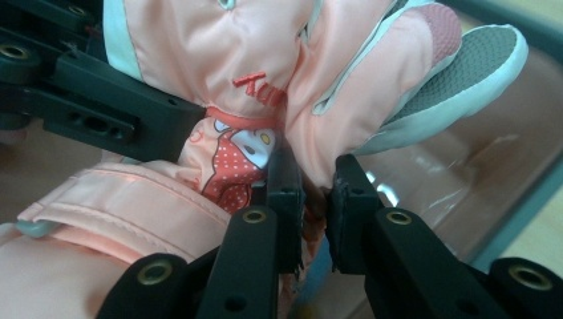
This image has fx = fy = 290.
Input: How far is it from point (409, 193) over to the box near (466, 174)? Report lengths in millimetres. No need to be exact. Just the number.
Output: 39
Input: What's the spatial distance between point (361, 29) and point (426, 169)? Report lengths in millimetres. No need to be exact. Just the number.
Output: 141
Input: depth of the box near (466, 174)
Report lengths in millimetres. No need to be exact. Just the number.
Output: 185
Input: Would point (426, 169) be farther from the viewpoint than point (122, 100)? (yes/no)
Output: Yes.
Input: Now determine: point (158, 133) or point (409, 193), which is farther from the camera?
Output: point (409, 193)
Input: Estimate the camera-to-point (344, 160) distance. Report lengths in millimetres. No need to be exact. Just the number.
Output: 91
